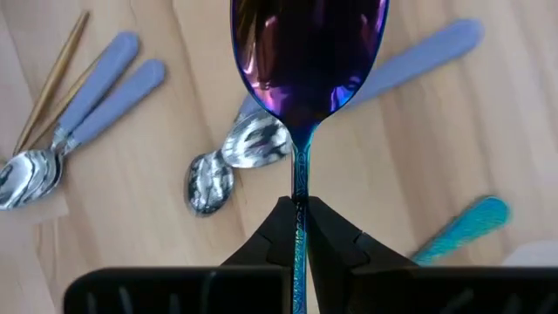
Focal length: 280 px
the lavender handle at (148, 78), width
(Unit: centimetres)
It's about 1.6 centimetres across.

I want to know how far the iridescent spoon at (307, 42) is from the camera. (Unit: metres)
About 0.087 metres from the camera.

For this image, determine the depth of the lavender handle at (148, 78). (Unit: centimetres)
Looks like 19.2 centimetres.

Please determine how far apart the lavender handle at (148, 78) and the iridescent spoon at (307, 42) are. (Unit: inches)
About 5.7 inches.

